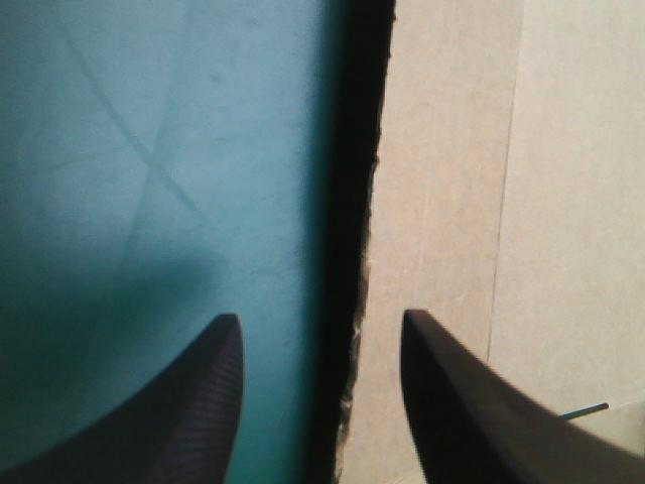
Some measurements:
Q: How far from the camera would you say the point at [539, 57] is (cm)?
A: 25.2 centimeters
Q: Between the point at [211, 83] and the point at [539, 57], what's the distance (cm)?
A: 17.3 centimeters
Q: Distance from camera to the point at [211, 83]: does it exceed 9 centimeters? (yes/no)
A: yes
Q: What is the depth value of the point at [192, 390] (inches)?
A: 3.2 inches
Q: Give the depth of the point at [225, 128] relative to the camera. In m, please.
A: 0.169 meters
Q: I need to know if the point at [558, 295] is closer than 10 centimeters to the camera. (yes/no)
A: no
